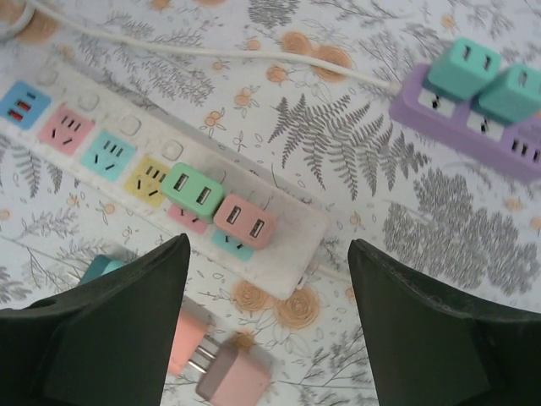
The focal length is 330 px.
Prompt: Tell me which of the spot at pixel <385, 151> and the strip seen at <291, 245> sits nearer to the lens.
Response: The strip seen at <291, 245>

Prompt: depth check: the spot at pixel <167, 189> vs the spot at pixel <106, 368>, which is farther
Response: The spot at pixel <167, 189>

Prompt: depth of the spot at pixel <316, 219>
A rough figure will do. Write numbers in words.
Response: Twenty-seven centimetres

